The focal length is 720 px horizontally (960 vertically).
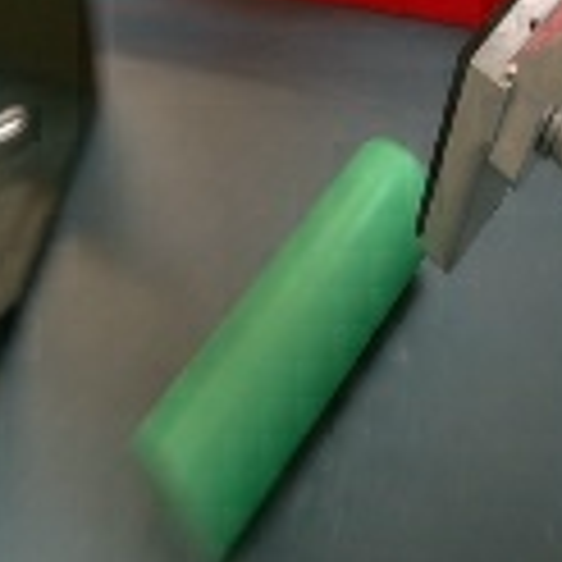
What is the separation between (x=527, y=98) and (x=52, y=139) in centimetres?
17.2

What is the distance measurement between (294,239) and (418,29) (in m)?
0.111

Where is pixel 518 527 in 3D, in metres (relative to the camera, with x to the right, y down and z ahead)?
(0.065, 0.051, 0.206)

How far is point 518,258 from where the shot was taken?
240 mm

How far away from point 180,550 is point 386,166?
99 millimetres

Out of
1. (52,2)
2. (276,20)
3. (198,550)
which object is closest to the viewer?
(198,550)

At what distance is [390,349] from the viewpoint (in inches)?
8.81

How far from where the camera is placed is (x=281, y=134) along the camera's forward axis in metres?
0.253

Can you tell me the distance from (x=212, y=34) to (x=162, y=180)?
56 mm

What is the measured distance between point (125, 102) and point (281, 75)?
0.058 metres

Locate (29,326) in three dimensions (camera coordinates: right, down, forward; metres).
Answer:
(-0.077, 0.010, 0.216)

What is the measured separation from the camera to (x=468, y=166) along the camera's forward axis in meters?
0.123

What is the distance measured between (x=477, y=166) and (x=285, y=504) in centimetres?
10.6

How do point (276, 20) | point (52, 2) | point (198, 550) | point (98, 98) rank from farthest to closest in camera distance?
point (276, 20) → point (98, 98) → point (52, 2) → point (198, 550)

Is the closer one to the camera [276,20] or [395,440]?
[395,440]

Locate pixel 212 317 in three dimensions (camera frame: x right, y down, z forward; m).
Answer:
(-0.021, 0.008, 0.223)

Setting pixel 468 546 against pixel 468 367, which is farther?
pixel 468 367

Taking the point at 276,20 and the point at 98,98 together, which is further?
the point at 276,20

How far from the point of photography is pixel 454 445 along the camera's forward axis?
0.700ft

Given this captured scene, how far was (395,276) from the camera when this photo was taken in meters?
0.207

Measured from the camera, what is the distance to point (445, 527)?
0.204 meters

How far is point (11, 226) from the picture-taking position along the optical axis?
22.2 cm

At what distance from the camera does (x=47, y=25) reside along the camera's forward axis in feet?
0.754
